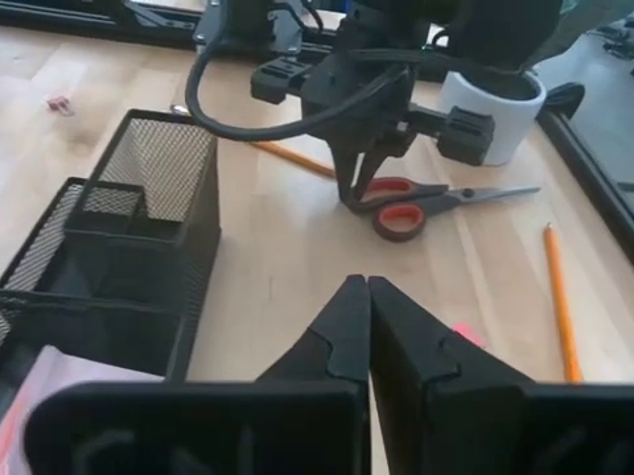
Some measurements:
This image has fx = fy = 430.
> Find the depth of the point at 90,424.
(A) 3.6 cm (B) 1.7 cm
(A)
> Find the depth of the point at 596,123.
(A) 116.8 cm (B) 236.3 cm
(B)
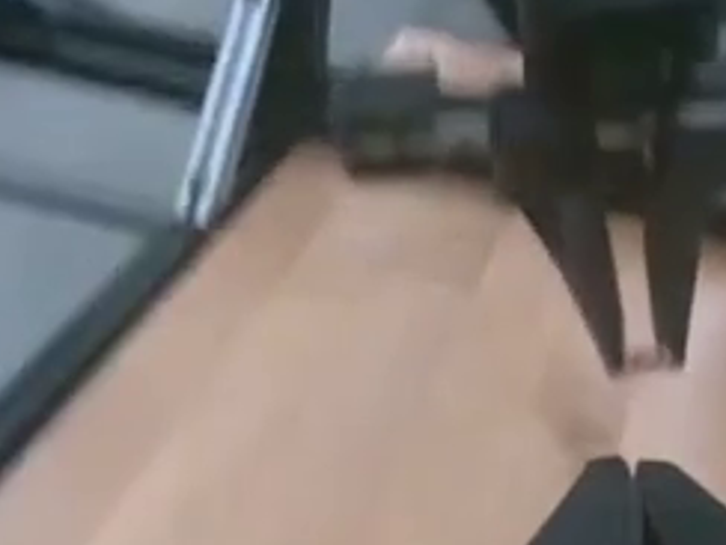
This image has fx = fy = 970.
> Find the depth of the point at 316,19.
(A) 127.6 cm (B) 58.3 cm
(B)
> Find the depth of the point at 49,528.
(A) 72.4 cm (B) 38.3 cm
(B)
